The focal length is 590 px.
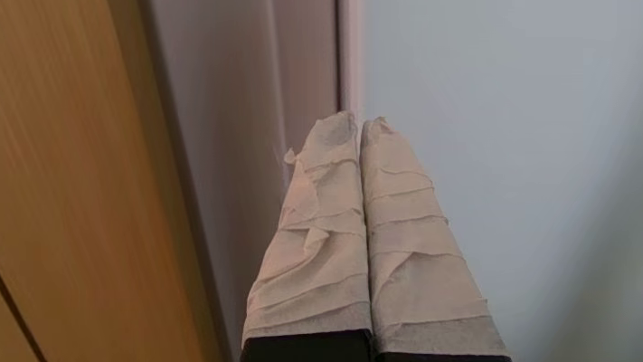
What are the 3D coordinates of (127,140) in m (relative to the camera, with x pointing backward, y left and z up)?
(-0.380, 0.127, 0.026)

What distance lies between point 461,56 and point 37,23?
13.08 inches

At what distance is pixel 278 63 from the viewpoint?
47.7 cm

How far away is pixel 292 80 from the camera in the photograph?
48.7cm

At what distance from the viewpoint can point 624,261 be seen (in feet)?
2.05

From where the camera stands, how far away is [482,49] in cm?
49.9

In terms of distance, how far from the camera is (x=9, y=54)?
0.35 metres

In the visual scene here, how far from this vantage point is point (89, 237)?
436 mm

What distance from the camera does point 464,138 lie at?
0.55m

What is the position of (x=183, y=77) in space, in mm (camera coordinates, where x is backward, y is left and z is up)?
(-484, 116, 86)

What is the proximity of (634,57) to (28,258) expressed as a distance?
0.52m

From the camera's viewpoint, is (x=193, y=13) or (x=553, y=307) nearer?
(x=193, y=13)

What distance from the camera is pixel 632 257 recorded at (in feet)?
2.03

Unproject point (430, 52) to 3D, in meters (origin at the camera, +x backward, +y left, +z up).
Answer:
(-0.504, -0.092, 0.109)

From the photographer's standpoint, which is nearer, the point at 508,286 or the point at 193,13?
the point at 193,13

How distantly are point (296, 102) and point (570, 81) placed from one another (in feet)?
0.77

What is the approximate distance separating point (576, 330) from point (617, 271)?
0.318ft

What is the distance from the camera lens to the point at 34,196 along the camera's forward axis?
416mm

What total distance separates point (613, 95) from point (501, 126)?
9.5 centimetres

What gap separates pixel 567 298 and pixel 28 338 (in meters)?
0.55

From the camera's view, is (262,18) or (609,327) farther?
(609,327)
